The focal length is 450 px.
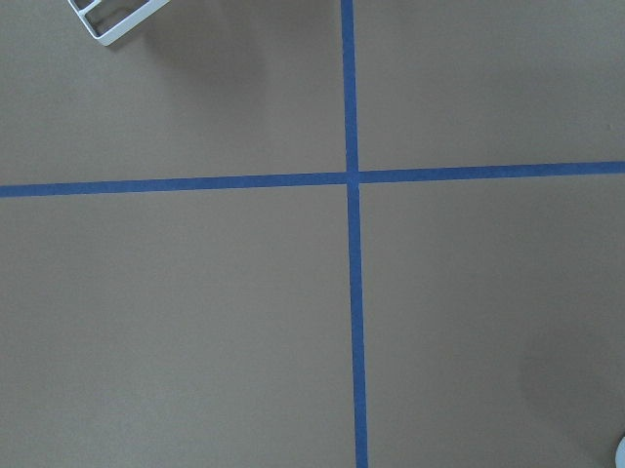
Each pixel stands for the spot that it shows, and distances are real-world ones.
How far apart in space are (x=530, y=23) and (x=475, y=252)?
189 mm

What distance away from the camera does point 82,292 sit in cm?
38.8

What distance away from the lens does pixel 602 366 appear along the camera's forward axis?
363 mm

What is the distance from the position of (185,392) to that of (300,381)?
9.8 centimetres

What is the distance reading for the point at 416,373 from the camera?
0.37 metres

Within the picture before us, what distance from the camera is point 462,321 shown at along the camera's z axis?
1.212ft

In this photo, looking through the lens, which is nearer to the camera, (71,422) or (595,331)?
(595,331)

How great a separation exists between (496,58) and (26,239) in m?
0.42

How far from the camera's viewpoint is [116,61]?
382mm

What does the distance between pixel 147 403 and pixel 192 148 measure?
0.22 metres

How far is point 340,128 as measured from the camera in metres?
0.37

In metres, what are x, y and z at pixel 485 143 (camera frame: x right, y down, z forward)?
(0.139, -0.075, 0.366)

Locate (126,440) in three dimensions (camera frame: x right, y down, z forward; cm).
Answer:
(-15.9, 17.4, 38.7)

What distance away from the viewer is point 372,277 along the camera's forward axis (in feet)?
1.22

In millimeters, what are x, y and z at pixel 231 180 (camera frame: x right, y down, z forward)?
(-67, -46, 378)

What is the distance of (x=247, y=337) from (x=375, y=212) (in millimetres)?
149

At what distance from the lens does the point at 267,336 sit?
0.38 m

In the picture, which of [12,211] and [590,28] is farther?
[12,211]

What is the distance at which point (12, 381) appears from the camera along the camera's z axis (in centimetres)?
39.3

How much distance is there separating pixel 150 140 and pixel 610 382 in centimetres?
42.5
